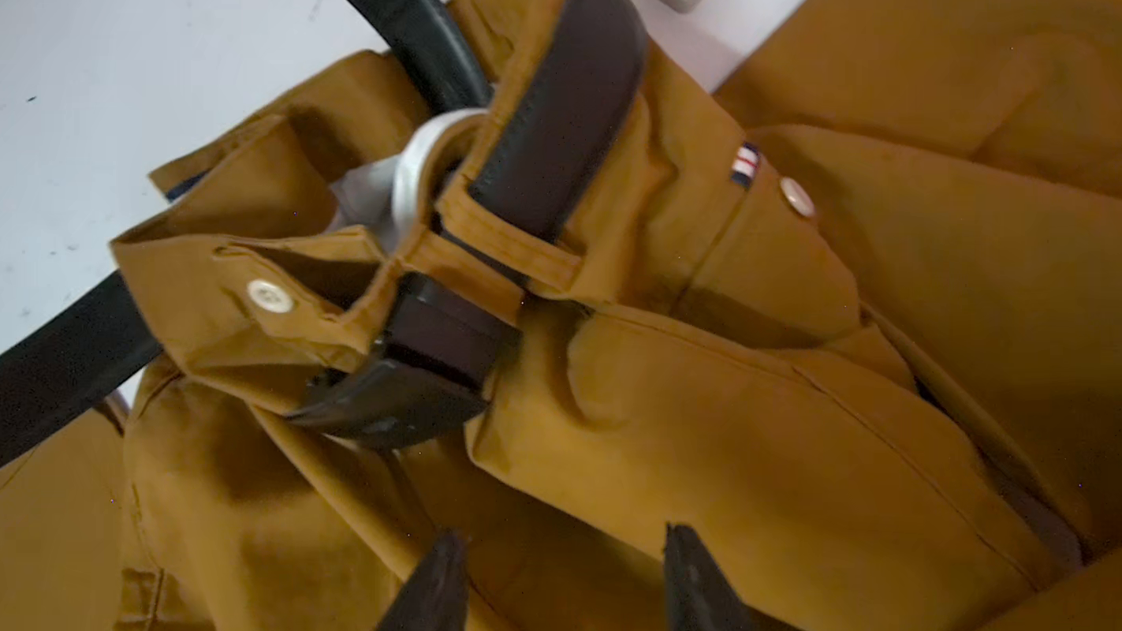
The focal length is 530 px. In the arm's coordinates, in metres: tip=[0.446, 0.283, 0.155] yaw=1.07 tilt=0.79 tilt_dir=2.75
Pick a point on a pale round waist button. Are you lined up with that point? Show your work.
Pale round waist button: at (267, 293)
Spot straight below the gripper: (601, 504)
Offset right in the picture: about -0.099 m
Offset up in the picture: about 0.059 m
Picture right, in the arm's axes = (cos(yaw), sin(yaw)) = (cos(1.07), sin(1.07)) = (0.480, 0.877)
Picture up, in the arm's axes = (-sin(yaw), cos(yaw)) = (-0.877, 0.480)
Move = offset right * picture right + offset up * picture up = -0.099 * (0.480, 0.877) + 0.059 * (-0.877, 0.480) = (-0.099, -0.059) m
Target = tip + move = (0.446, 0.283) + (-0.099, -0.059) = (0.347, 0.224) m
Length of the move = sqrt((-0.099)^2 + (-0.059)^2) = 0.115 m
Lined up (within 0.02 m)? 0.115 >= 0.02, so no
